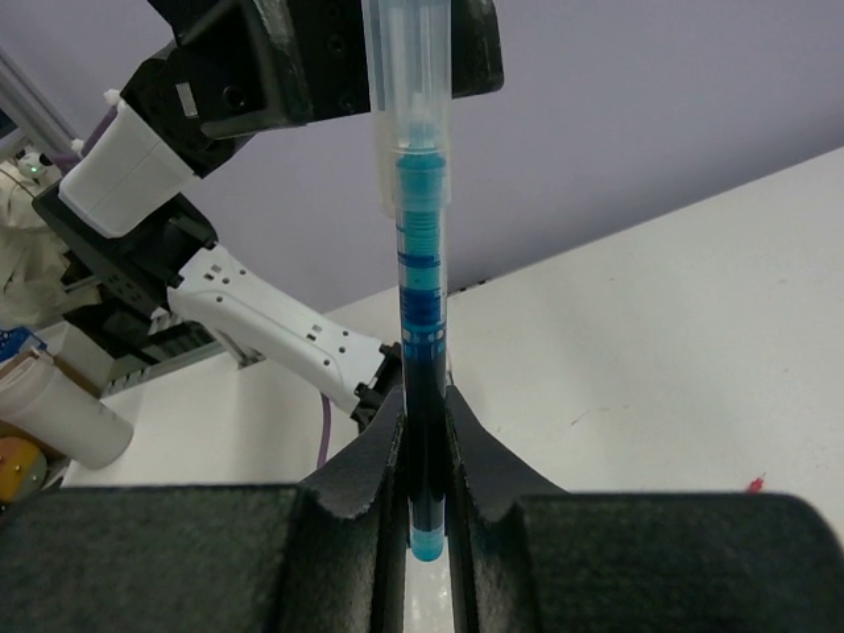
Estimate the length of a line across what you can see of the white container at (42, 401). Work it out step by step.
True size ≈ 17.8 cm
Edges: (8, 374), (113, 459)
Apparent size = sqrt((113 - 8)^2 + (459 - 374)^2) = 135 px
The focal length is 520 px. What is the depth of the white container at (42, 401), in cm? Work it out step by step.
Distance from the camera = focal length * true size / apparent size = 520 * 17.8 / 135 = 68.6 cm
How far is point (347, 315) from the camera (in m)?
0.78
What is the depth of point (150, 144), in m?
0.30
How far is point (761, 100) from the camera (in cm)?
66.9
